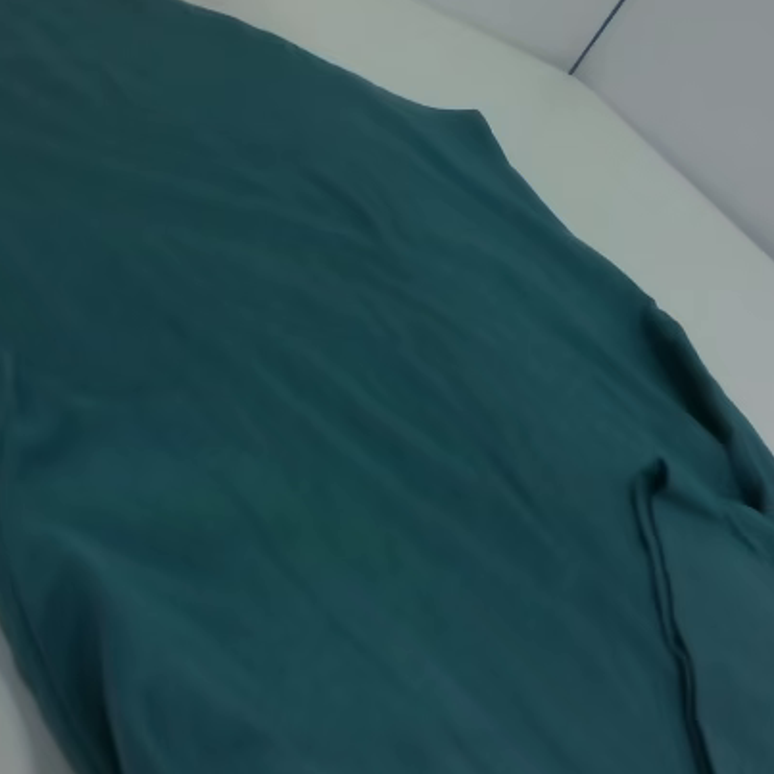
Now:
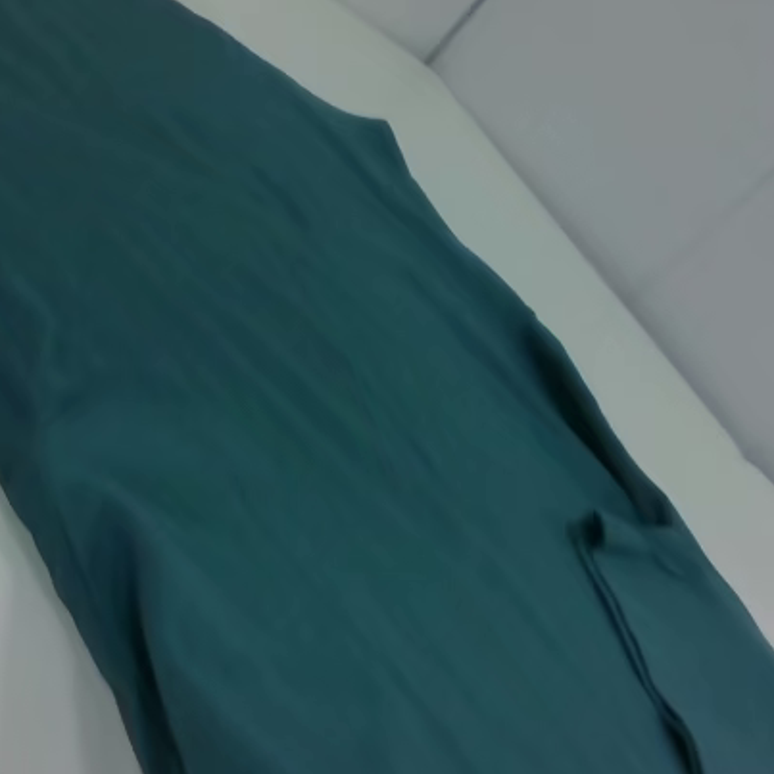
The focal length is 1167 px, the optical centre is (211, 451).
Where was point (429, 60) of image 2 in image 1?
[572, 69]
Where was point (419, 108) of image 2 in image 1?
[573, 130]
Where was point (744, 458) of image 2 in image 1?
out of view
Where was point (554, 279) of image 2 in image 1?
[749, 301]
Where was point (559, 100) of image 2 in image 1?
[727, 97]
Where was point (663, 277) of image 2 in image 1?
out of view
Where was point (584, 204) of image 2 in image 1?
[769, 206]
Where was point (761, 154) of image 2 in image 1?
out of view
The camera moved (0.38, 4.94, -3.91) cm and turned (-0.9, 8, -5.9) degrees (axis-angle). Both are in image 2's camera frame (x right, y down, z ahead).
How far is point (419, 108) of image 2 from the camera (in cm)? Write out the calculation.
Same point in image 1: (573, 130)
Lens distortion: small
With the camera's turn undone = (573, 130) rotated by (0.9, -8, 5.9) degrees = (433, 151)
Parallax in y = 151 - 108 = 43 px
Pixels from centre = 151 - 451 = -300 px
Depth = (focal length × move down - pixels from centre × move ahead) / parallax = (1167 × 4.94 - (-300) × (-3.91)) / 43 = (5764.98 - 1173) / 43 = 4591.98 / 43 = 106.8 cm
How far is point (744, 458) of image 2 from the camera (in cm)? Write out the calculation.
Same point in image 1: out of view, so can't triangulate
Depth by eye ≈ 99.6 cm
